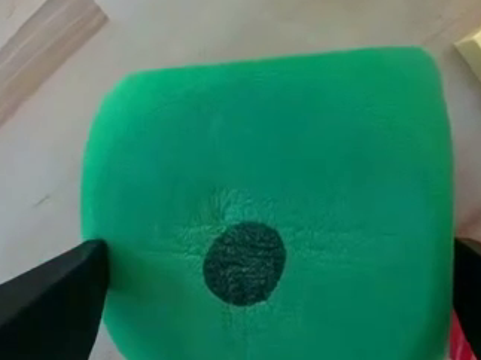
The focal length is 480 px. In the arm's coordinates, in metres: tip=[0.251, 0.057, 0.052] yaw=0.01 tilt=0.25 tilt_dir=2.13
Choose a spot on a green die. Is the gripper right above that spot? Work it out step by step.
Green die: at (270, 226)
Going straight down, the gripper lands at: (280, 257)
Offset right in the image: about -0.002 m
Offset up in the image: about 0.009 m
Image right, in the arm's axes = (cos(yaw), sin(yaw)) = (cos(0.01), sin(0.01)) = (1.000, 0.010)
Image up, in the arm's axes = (-sin(yaw), cos(yaw)) = (-0.010, 1.000)
Move = offset right * image right + offset up * image up = -0.002 * (1.000, 0.010) + 0.009 * (-0.010, 1.000) = (-0.002, 0.009) m
New position = tip + move = (0.251, 0.057) + (-0.002, 0.009) = (0.249, 0.066) m
Distance to move = sqrt((-0.002)^2 + 0.009^2) = 0.009 m
Lined up (within 0.02 m)? 0.009 < 0.02, so yes
